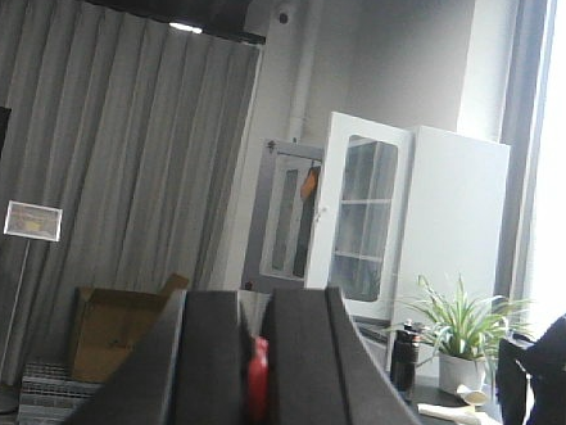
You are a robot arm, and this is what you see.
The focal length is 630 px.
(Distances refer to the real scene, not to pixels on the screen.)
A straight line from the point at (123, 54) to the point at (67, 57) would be 0.36 metres long.
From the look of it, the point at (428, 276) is 2.55 metres from the camera.
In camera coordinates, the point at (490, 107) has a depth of 3.21 metres.
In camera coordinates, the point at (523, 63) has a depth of 3.23 metres.
